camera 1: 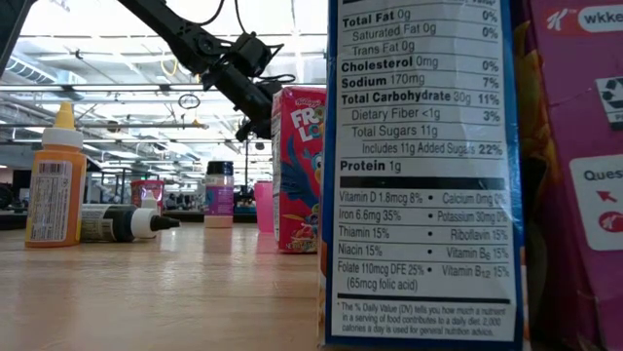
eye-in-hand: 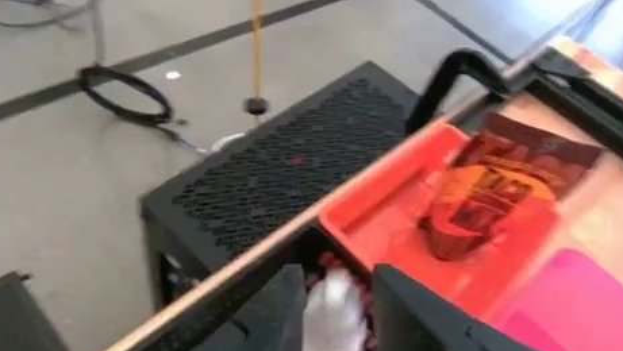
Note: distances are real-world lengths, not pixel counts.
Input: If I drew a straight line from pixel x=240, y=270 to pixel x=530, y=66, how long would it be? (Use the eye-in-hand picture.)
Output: Going straight from pixel x=240, y=270 to pixel x=530, y=66 covers 44 cm.
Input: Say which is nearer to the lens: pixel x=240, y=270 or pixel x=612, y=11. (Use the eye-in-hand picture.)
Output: Looking at pixel x=240, y=270 and pixel x=612, y=11, the camera sits closer to pixel x=240, y=270.
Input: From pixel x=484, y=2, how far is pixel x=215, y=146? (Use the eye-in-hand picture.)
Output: A string stretched from pixel x=484, y=2 to pixel x=215, y=146 would measure 198 cm.
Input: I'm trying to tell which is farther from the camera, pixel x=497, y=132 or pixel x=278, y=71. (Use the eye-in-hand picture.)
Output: Comparing pixel x=497, y=132 with pixel x=278, y=71, the object at greater depth is pixel x=278, y=71.
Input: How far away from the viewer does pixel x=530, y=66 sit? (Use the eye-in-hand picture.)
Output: From where the picture was taken, pixel x=530, y=66 is about 51 cm away.
